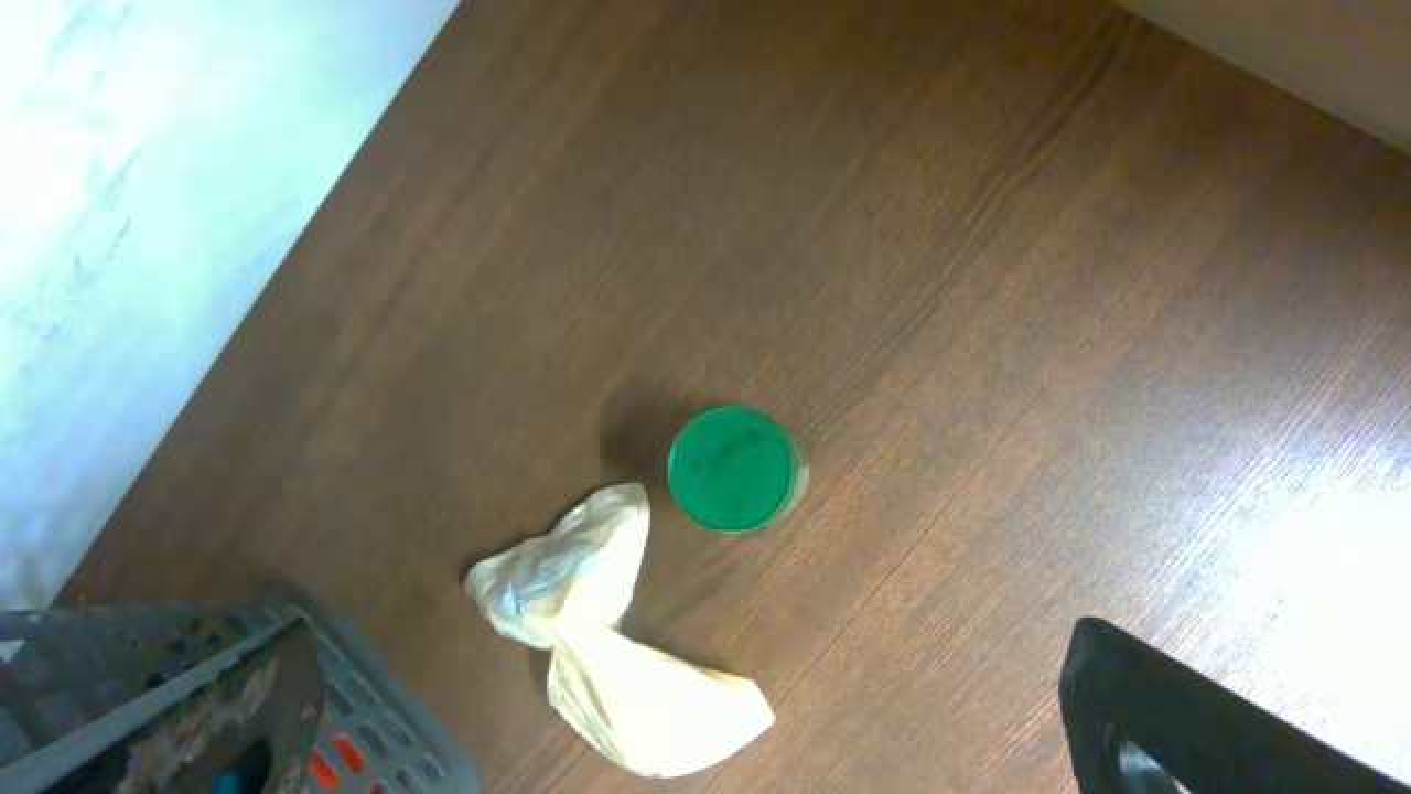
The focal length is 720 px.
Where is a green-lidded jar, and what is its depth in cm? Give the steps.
Location: (730, 470)
Endpoints: (666, 469), (805, 469)
Span in the image = 805 − 666 = 139 px
Physical span ≈ 7.2 cm
Depth = focal length × physical span ÷ span in the image = 720 × 7.2 ÷ 139 = 37.3 cm
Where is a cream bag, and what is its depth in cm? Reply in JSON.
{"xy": [618, 638], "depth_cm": 39.9}
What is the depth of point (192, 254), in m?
0.496
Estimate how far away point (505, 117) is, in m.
0.522
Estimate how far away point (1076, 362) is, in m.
0.412
